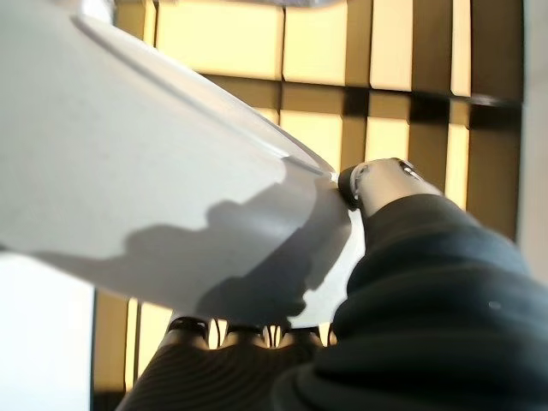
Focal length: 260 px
Can you tell if the spot at pixel (280, 116) is more than 40 cm away from the camera? Yes.
Can you tell if the spot at pixel (301, 110) is more than 26 cm away from the camera? Yes.
Can you tell if the spot at pixel (145, 35) is more than 100 cm away from the camera? No.
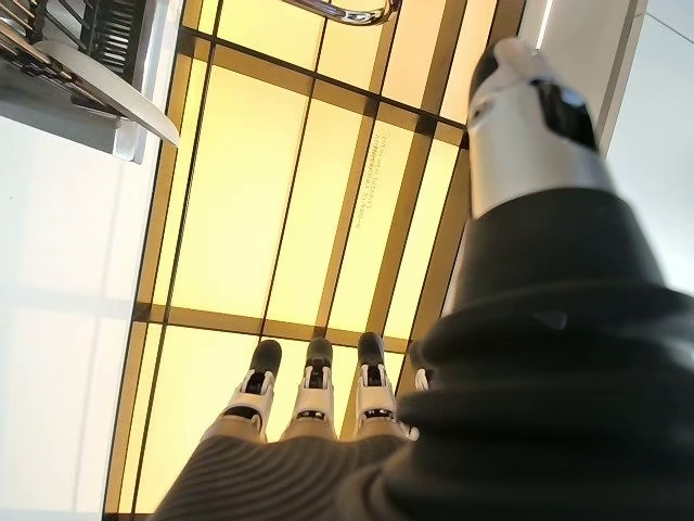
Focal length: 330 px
Can you tell if the spot at pixel (463, 205) is more than 150 cm away from the camera? No.
Can you tell if the spot at pixel (461, 79) is more than 70 cm away from the camera? Yes.
Can you tell if the spot at pixel (87, 80) is more than 20 cm away from the camera? Yes.
